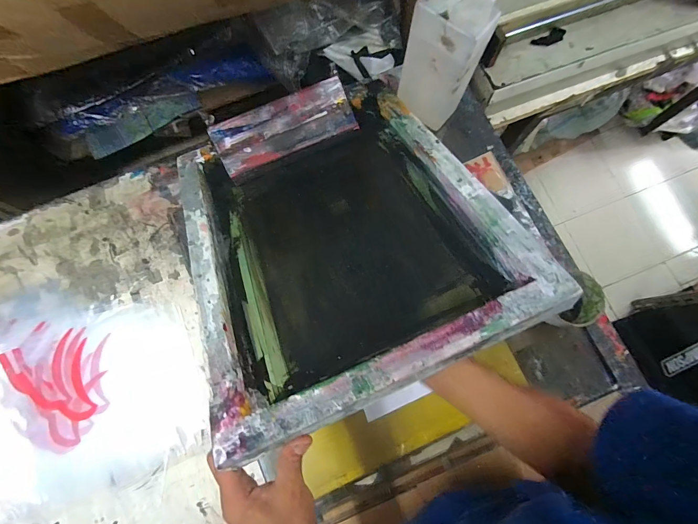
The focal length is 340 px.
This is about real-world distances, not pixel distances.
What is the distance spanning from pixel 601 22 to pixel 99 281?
976 mm

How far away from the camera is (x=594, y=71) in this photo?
64.9 cm

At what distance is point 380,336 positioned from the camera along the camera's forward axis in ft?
1.149

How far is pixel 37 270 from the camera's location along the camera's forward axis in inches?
21.30

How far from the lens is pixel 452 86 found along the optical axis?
1.577ft

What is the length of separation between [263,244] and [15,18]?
377mm

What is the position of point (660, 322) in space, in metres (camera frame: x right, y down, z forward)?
(1.135, 0.219, 1.223)

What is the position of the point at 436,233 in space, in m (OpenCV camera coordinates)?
(0.107, -0.035, 0.411)

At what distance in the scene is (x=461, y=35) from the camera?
408 millimetres

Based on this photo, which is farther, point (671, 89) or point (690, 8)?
point (671, 89)

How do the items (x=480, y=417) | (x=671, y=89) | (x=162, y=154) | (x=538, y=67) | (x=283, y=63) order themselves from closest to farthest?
(x=480, y=417), (x=538, y=67), (x=283, y=63), (x=162, y=154), (x=671, y=89)

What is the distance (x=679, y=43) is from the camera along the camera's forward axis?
0.658 metres

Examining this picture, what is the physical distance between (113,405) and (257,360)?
1.024 ft

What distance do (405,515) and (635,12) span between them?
3.013 feet

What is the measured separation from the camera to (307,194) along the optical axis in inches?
19.32

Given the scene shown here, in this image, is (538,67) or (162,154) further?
(162,154)

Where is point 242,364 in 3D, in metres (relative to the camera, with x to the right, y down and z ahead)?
(-0.113, 0.109, 0.358)

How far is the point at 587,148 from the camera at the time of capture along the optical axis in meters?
1.416

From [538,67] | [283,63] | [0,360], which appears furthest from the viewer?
[283,63]

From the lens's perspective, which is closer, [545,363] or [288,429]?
[288,429]

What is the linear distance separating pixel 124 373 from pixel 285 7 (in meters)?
0.713

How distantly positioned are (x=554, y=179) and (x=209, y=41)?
124.9cm

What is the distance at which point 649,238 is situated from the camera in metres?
1.304
